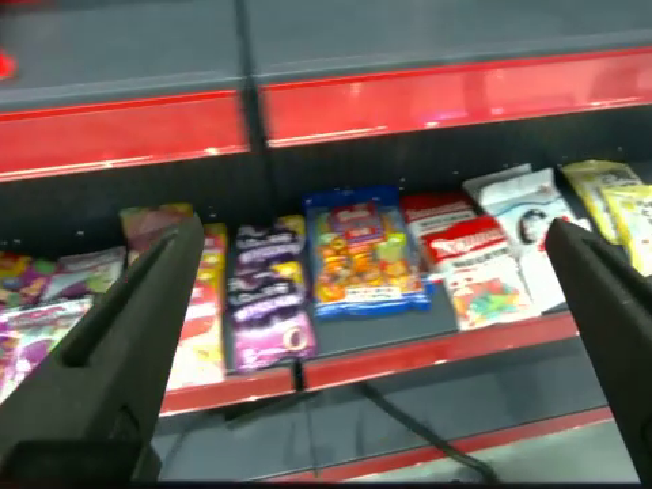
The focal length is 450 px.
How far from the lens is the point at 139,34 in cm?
33.9

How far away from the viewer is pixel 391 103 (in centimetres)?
30.3

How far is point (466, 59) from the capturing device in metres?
0.30

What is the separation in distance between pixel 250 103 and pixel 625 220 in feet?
2.27

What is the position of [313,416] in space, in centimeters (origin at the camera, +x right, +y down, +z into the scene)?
(-2.7, 36.3, 94.0)

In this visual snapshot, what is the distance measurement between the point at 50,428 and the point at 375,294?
22.65 inches

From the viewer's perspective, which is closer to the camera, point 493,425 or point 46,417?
point 46,417

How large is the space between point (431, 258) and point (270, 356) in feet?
0.90

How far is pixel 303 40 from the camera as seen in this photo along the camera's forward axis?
325 millimetres

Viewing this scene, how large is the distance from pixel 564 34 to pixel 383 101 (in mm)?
145

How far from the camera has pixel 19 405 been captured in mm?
71

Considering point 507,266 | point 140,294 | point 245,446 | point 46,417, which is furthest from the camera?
point 245,446

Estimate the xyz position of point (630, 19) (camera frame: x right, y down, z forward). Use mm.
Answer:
(230, -170, 331)

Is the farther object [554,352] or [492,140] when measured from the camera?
[554,352]

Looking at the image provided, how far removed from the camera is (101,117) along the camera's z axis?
0.921 feet

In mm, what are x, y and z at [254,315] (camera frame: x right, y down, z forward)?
(-99, 100, 628)

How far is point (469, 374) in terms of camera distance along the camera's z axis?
1.00 meters

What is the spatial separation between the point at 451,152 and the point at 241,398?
0.51 m

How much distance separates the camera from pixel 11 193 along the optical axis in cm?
67.5

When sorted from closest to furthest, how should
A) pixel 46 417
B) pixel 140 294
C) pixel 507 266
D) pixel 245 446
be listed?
pixel 46 417 → pixel 140 294 → pixel 507 266 → pixel 245 446

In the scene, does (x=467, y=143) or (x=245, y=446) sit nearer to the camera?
(x=467, y=143)

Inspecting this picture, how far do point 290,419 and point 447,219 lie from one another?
1.744 ft

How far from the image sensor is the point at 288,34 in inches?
13.02
